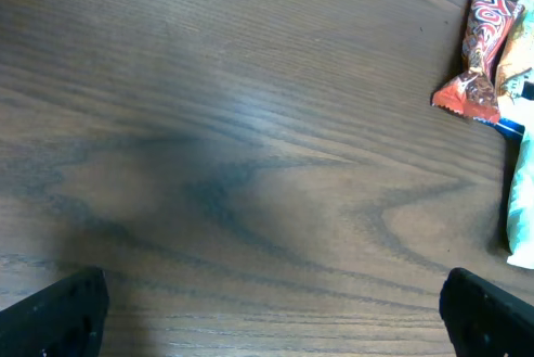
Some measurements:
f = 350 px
Measured from the camera, the packet seen at (x=466, y=96) is 0.285 meters away.
In this image, the packet seen at (x=466, y=96) sits on the gripper's right.
